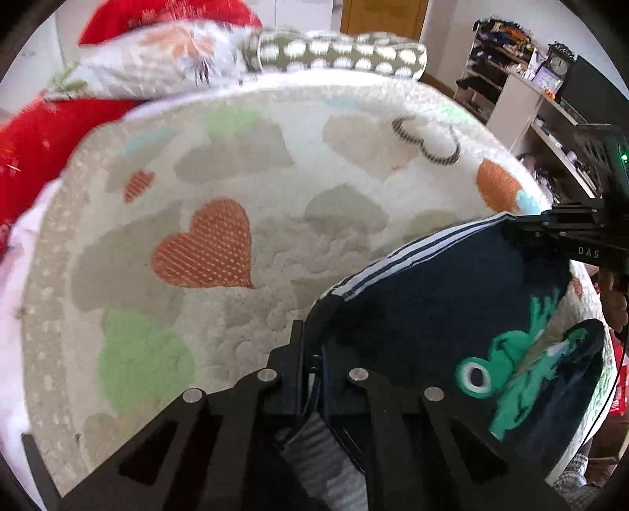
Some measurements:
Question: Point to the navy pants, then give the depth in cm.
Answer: [440, 298], 15.9 cm

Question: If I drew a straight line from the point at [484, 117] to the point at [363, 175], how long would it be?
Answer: Around 203.7 cm.

